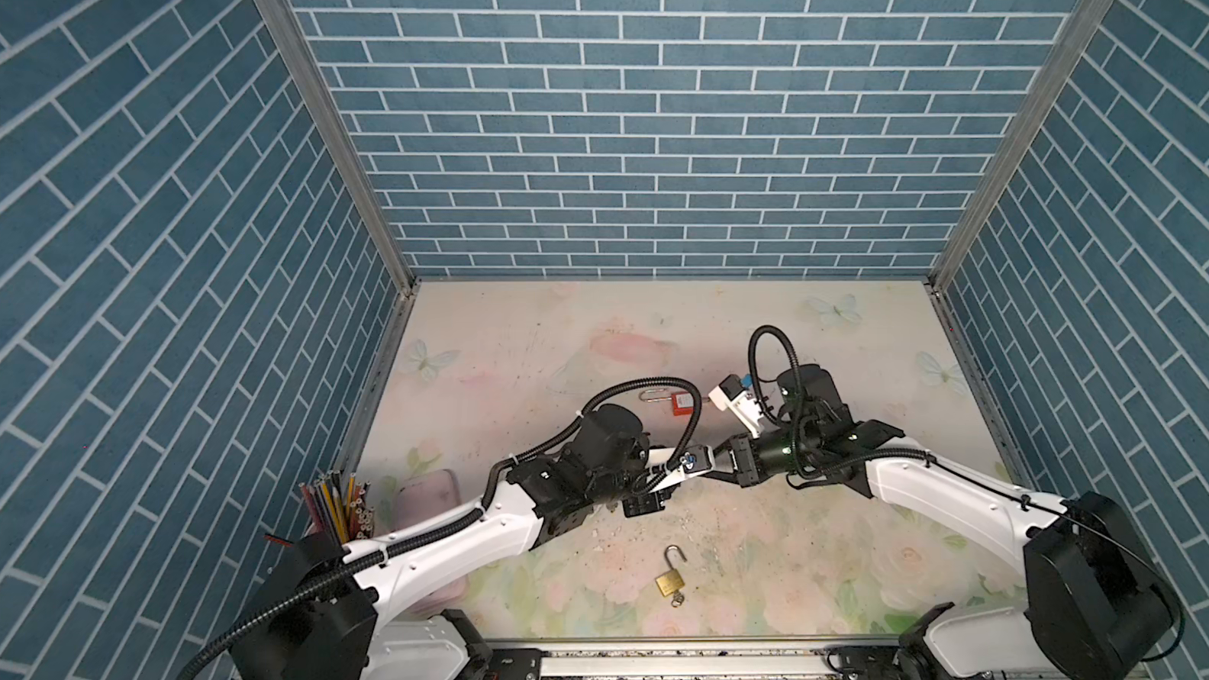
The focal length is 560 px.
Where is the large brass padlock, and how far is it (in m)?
(670, 583), 0.839 m
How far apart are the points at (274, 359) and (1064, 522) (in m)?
0.987
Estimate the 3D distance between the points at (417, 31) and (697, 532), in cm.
89.1
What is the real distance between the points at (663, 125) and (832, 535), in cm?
74.0
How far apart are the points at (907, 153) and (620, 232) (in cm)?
56.7
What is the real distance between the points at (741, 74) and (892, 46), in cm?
23.9
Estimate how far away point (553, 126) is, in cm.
99.3
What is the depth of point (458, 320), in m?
1.169
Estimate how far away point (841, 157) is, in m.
1.040
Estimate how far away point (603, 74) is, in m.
0.919
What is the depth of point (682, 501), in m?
0.920
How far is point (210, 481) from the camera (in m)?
0.713
